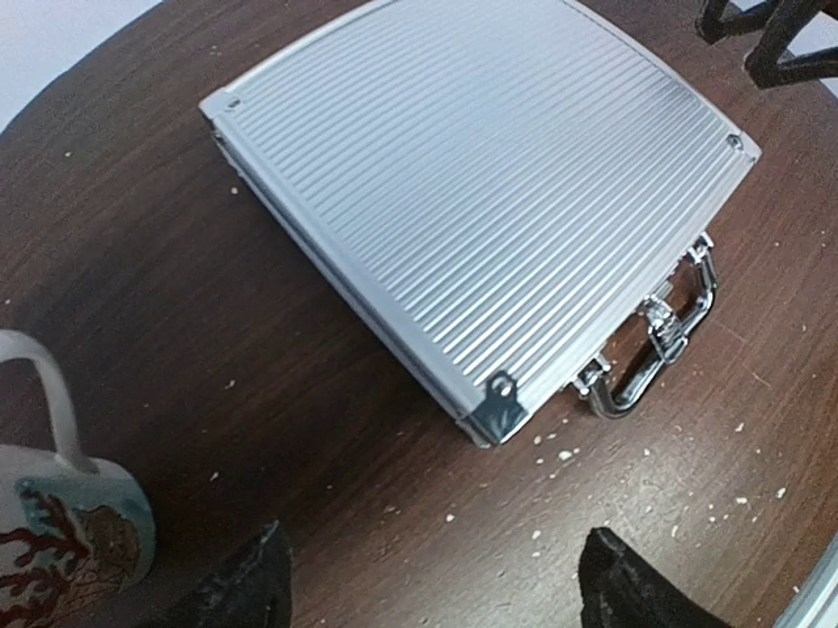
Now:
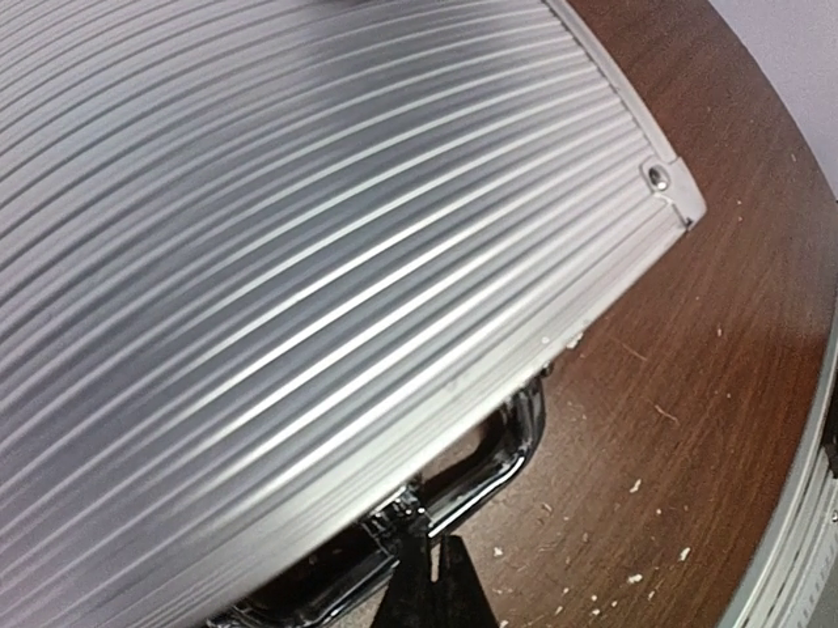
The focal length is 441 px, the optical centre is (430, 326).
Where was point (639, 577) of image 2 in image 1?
[745, 500]
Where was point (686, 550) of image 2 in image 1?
[782, 489]
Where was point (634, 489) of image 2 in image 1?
[738, 429]
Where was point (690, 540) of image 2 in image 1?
[785, 482]
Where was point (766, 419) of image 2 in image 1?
out of view
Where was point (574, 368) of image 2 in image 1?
[695, 340]
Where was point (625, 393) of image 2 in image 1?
[730, 361]
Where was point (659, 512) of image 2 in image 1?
[758, 451]
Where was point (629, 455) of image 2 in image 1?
[734, 404]
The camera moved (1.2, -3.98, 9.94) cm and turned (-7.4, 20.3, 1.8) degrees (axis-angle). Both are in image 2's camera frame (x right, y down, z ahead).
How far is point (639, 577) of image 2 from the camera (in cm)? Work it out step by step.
Match in image 1: (745, 500)
Lens distortion: too large to triangulate
Depth ≈ 14.7 cm
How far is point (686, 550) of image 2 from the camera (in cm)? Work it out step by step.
Match in image 1: (782, 489)
Lens distortion: too large to triangulate
Depth ≈ 15.8 cm
